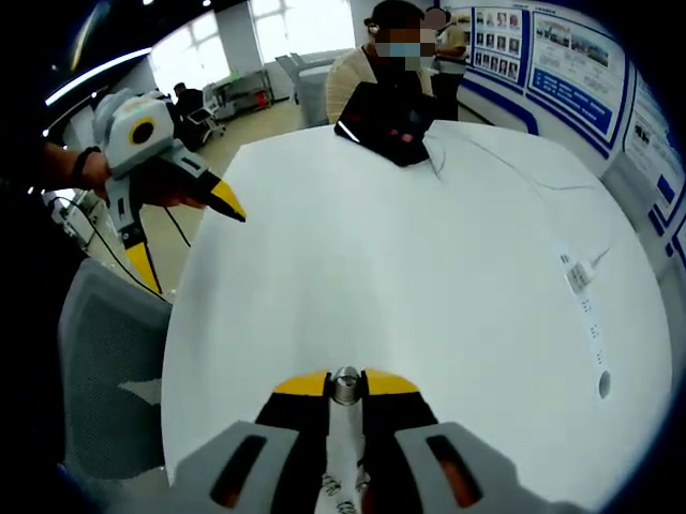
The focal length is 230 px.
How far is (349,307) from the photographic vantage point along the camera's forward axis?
0.750 ft

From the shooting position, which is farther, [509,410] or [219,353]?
[219,353]

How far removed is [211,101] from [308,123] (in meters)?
3.15

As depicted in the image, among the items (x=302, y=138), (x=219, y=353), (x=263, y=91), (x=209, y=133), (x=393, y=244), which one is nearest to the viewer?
(x=219, y=353)

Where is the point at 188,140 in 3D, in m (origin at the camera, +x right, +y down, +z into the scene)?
(-2.412, -1.890, 2.394)

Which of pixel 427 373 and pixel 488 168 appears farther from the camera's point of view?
pixel 488 168

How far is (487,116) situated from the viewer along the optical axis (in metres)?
2.08

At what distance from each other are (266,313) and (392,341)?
137mm

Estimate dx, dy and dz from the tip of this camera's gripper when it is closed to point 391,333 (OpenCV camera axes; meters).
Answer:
(0.040, 0.005, 0.084)

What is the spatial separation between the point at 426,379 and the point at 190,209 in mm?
2235

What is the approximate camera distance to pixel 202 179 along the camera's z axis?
0.577 ft

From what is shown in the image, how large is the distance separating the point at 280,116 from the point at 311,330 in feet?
11.56

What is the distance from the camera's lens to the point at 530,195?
0.30m

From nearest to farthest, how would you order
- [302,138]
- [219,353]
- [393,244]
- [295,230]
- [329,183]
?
[219,353]
[393,244]
[295,230]
[329,183]
[302,138]

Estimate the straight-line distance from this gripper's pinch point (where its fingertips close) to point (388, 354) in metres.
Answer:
0.08

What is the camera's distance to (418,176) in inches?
13.48

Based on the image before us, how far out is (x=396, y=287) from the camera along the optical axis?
23.6cm

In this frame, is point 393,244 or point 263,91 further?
point 263,91

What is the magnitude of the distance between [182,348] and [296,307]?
0.16m

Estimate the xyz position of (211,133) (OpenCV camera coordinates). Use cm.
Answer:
(-230.8, -225.2, 284.5)

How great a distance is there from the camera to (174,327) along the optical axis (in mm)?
229

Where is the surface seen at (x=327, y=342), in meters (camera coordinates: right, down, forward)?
(-0.019, 0.075, 0.210)

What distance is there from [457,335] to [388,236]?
0.14m

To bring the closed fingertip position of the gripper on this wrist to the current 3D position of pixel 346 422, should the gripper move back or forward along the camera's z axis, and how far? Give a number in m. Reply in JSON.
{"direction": "forward", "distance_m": 0.040}

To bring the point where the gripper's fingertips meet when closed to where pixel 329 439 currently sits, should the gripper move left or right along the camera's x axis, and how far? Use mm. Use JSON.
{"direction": "left", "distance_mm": 20}

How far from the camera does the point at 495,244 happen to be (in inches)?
9.96

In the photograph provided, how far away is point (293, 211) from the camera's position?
0.32 metres
